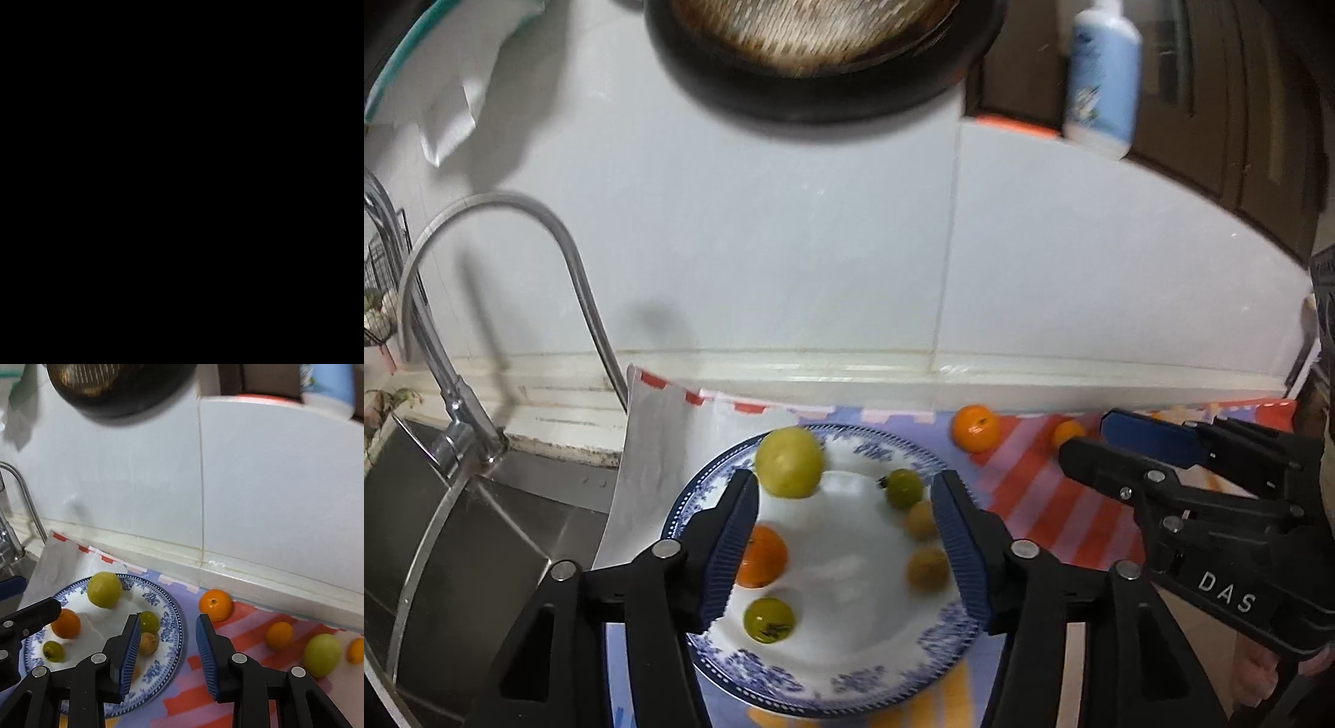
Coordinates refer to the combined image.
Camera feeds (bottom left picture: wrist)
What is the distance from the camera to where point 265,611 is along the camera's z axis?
241 mm

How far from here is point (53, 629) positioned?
0.208 m

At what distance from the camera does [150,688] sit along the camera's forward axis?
6.51 inches

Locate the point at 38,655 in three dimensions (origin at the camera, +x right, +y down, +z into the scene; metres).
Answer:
(-0.186, 0.139, 0.188)

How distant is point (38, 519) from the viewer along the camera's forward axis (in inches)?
9.79

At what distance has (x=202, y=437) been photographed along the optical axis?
0.612 ft

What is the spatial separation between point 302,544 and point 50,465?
0.428 metres

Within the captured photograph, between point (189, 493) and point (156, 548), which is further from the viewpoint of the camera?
point (156, 548)

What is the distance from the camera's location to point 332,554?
18.5 cm

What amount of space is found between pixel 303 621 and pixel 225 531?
0.157m

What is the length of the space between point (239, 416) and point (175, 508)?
13.6 centimetres

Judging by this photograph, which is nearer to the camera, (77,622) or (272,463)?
(272,463)

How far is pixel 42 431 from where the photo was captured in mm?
266

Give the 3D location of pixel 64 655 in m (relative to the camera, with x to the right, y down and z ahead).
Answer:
(-0.148, 0.137, 0.199)

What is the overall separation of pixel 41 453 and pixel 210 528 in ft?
1.160

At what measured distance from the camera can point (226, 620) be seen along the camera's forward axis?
0.805 feet

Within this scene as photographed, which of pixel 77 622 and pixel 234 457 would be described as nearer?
pixel 234 457
